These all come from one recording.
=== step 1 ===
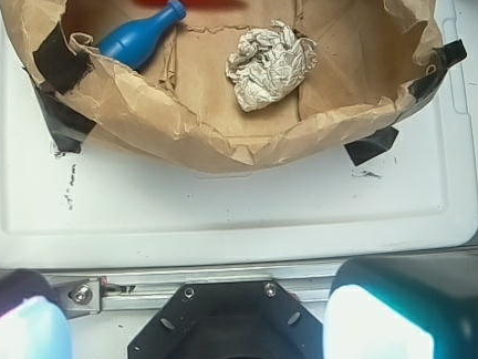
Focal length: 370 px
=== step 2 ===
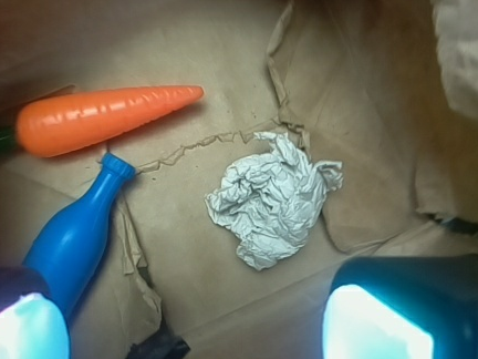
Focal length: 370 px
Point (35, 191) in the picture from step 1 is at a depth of 0.28 m.
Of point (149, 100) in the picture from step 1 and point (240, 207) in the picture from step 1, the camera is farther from point (240, 207) in the picture from step 1.
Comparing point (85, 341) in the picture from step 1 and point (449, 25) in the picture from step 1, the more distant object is point (449, 25) in the picture from step 1.
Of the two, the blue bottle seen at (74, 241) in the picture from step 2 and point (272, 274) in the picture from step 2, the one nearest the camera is the blue bottle seen at (74, 241) in the picture from step 2.
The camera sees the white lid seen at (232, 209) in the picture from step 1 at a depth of 0.30 m.
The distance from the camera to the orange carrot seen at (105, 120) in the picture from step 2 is 0.17 m.
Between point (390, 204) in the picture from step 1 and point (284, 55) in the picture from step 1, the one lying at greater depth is point (390, 204) in the picture from step 1.
